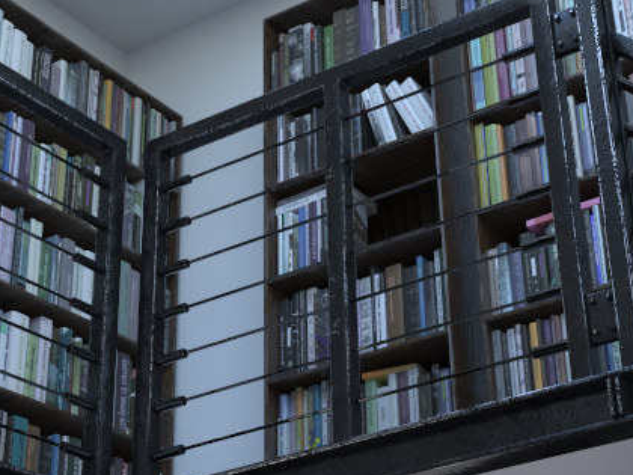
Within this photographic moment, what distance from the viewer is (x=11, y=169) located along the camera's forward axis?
3.74 metres

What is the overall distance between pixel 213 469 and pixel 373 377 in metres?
0.74

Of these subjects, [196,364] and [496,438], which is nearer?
[496,438]

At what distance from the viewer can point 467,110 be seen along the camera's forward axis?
11.1 ft

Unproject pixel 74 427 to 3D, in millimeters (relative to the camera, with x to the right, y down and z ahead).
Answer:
(-649, 514, 3681)

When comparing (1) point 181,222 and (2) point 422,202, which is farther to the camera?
(2) point 422,202

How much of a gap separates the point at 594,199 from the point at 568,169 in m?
0.77

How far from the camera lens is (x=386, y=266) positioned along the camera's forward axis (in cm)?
349

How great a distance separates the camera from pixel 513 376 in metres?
3.05

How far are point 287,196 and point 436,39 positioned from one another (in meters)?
1.15

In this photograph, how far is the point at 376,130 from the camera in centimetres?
362

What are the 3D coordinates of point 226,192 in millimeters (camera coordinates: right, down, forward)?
(-277, -141, 4223)

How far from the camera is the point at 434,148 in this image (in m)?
3.53

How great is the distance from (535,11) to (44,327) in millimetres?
1728

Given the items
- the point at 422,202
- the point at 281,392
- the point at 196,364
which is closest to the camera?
the point at 281,392

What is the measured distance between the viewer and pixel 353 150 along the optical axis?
143 inches

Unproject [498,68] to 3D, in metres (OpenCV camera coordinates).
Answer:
(0.47, -0.43, 3.41)

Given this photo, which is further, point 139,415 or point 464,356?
point 464,356

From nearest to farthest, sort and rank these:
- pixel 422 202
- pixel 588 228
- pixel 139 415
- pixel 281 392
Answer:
pixel 139 415
pixel 588 228
pixel 281 392
pixel 422 202

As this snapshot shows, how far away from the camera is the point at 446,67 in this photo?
3.60 m

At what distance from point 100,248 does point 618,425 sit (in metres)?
1.28

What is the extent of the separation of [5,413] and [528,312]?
1.36 m

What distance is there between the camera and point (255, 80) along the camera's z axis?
4342mm
